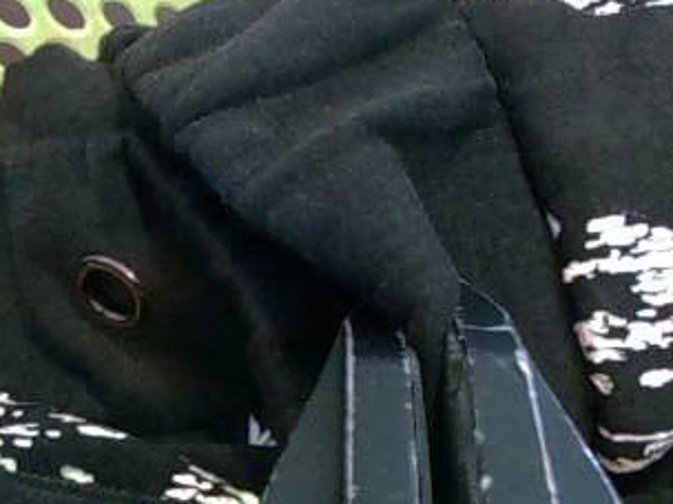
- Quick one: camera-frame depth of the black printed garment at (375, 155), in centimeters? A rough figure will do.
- Roughly 10 centimeters
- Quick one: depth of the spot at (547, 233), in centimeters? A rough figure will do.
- Roughly 11 centimeters
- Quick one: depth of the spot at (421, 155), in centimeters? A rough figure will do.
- Roughly 11 centimeters
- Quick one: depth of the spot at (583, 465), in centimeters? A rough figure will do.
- Roughly 7 centimeters
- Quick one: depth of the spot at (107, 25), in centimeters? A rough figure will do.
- Roughly 20 centimeters
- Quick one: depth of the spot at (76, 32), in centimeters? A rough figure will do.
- Roughly 20 centimeters
